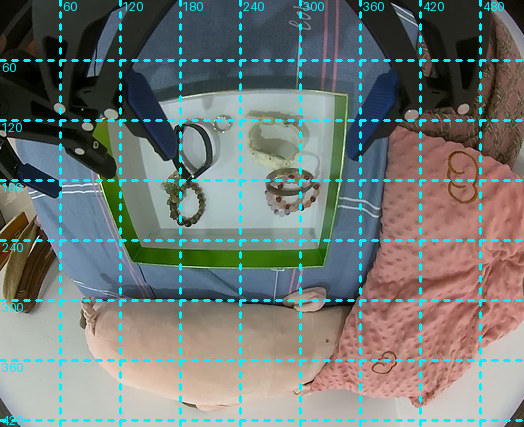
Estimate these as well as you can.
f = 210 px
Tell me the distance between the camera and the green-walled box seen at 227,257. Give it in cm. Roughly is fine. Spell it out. Twenty-eight centimetres.
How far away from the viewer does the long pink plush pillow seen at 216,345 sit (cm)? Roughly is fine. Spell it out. Thirty-two centimetres.
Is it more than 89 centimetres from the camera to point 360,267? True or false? False.
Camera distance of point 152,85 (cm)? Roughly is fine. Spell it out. Twenty-one centimetres.
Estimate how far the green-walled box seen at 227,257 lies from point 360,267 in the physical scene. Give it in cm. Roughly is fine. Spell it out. Twenty-five centimetres.
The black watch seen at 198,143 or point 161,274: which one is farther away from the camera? Point 161,274.
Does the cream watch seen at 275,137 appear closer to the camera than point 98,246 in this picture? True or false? True.
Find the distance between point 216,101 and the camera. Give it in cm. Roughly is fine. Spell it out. Twenty-three centimetres.
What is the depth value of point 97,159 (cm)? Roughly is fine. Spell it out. Eleven centimetres.
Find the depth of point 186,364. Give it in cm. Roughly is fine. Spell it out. Thirty centimetres.
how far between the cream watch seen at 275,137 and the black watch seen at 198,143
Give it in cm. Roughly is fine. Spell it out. Ten centimetres.
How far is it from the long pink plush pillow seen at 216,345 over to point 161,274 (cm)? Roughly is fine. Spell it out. Eighteen centimetres.
